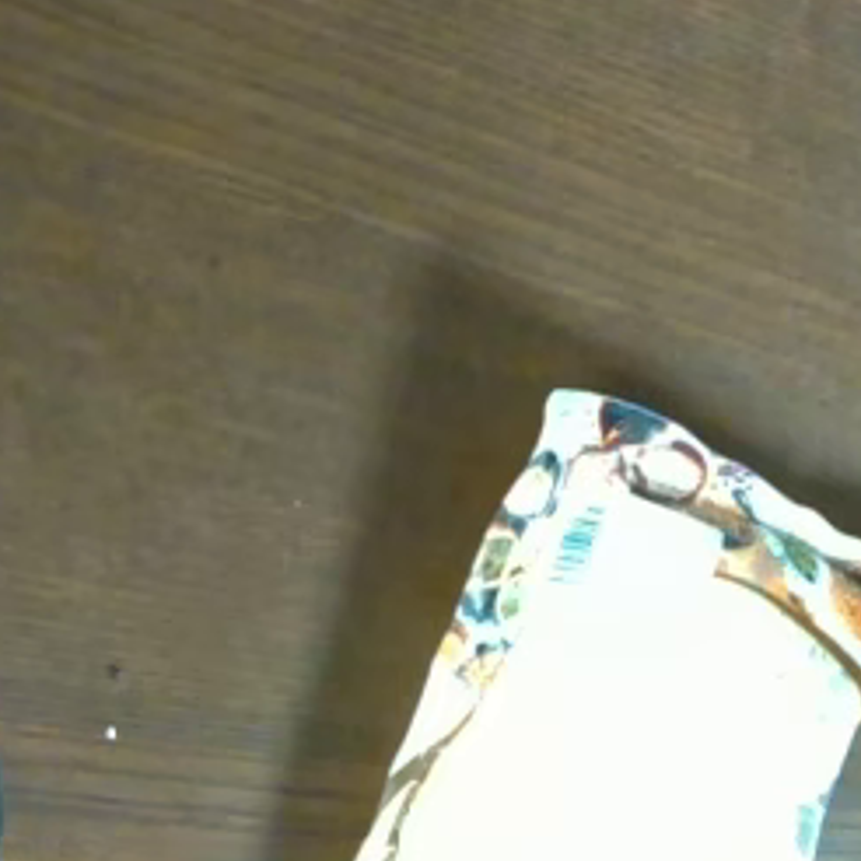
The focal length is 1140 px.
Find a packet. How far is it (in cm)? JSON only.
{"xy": [684, 638], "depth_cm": 30.6}
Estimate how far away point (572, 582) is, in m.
0.294
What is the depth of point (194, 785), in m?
0.297
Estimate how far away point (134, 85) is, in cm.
27.6
